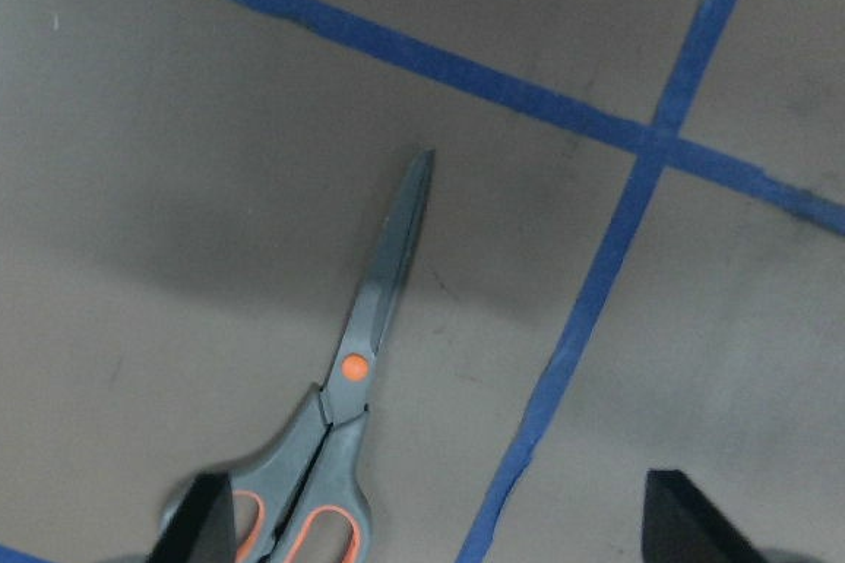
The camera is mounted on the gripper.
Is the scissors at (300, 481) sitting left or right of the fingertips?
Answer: left
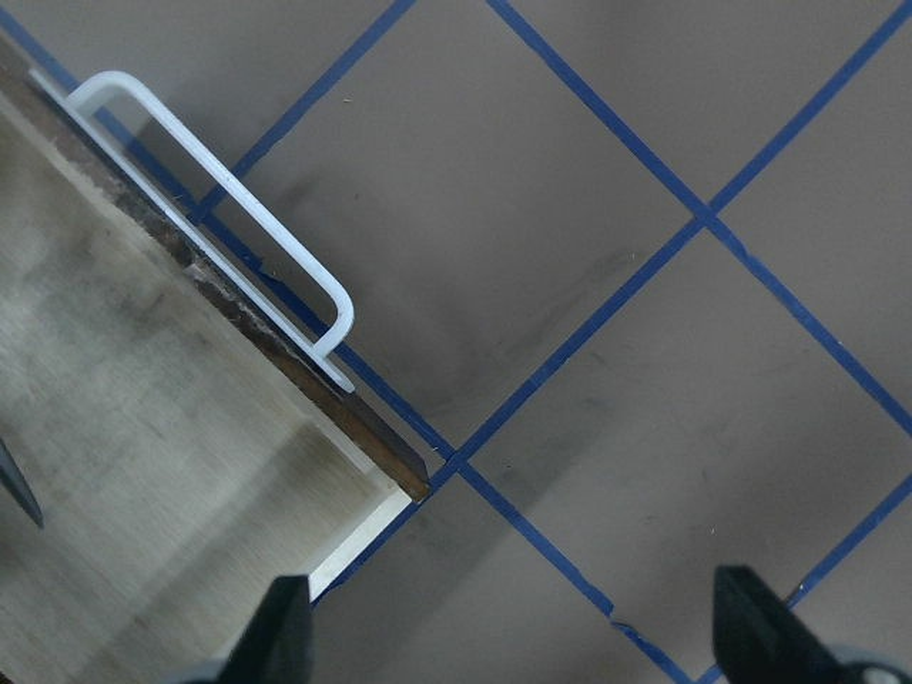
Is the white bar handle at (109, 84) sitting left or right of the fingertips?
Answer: left
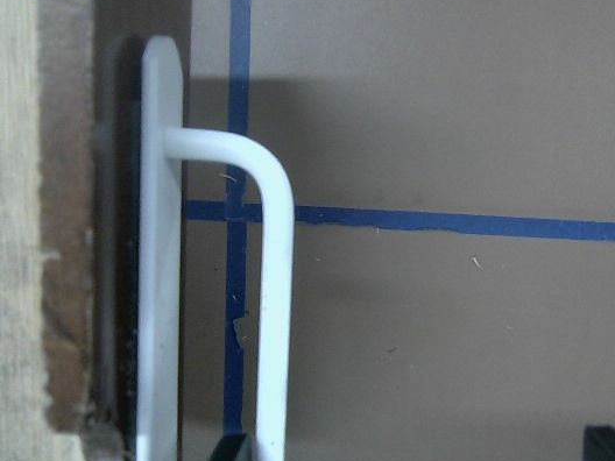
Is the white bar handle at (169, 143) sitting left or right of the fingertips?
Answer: left
